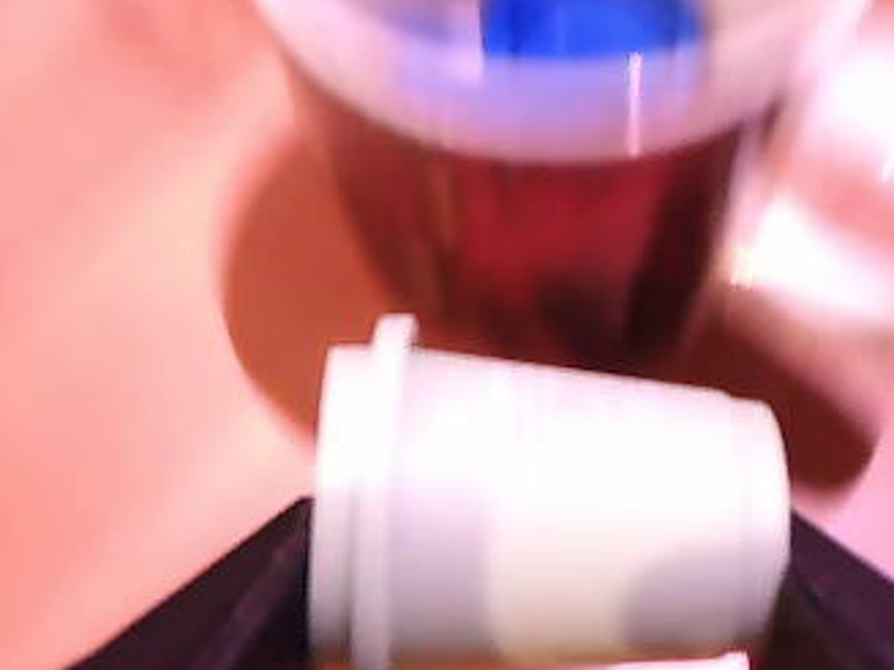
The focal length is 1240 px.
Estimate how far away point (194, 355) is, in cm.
21.9
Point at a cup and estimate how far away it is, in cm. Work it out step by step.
Pixel: (513, 513)
Endpoints: (313, 501), (789, 531)
Apparent size = sqrt((789 - 313)**2 + (531 - 501)**2) = 477 px
Physical size ~ 4.2 cm
Depth = focal length * physical size / apparent size = 1240 * 4.2 / 477 = 10.9 cm
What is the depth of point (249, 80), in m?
0.250
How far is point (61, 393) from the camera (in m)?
0.217
